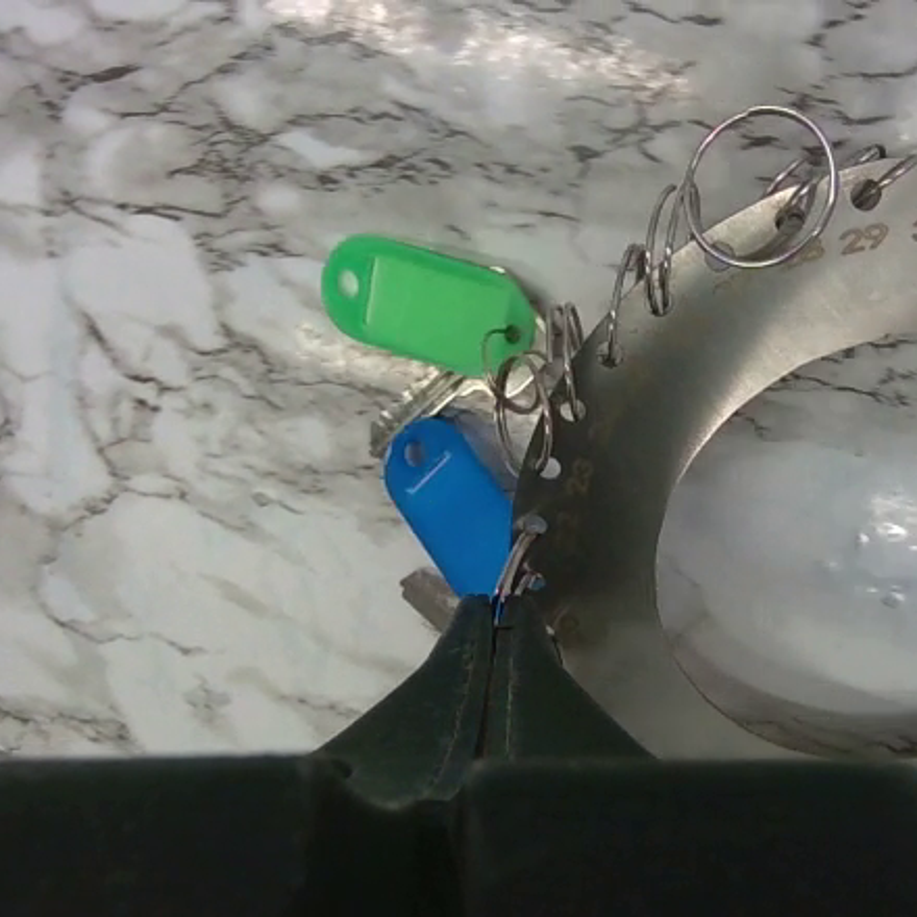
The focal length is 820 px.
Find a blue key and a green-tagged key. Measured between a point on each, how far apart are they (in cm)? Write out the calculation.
Blue key: at (453, 501), depth: about 17.4 cm
Green-tagged key: at (419, 303), depth: about 16.6 cm
Difference across the image: about 4.0 cm
Depth difference = 17.4 - 16.6 = 0.8 cm
Distance = sqrt(difference across the image^2 + depth difference^2) = sqrt(4.0^2 + 0.8^2) = 4.1 cm
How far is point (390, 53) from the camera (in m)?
0.156
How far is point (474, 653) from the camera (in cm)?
11.0
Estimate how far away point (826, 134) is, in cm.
13.9
